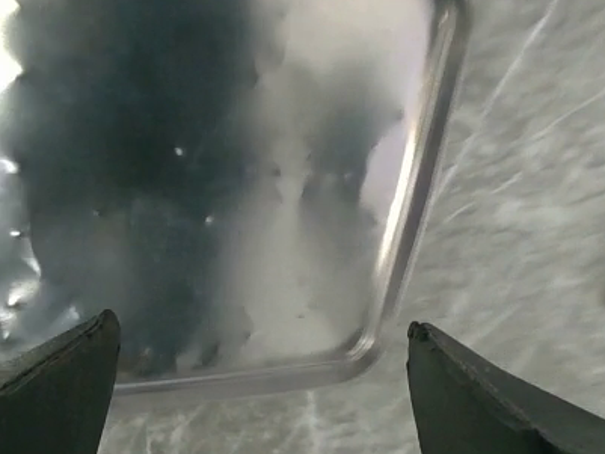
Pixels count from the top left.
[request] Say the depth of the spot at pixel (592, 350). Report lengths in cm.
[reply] Roughly 37.9 cm.
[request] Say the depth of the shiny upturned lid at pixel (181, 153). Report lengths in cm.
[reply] Roughly 22.0 cm.
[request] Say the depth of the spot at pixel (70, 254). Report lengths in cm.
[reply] Roughly 21.8 cm.
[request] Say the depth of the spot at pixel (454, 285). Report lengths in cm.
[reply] Roughly 30.6 cm.
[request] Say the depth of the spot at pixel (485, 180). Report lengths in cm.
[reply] Roughly 28.5 cm.
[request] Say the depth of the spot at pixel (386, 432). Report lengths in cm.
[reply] Roughly 33.2 cm.
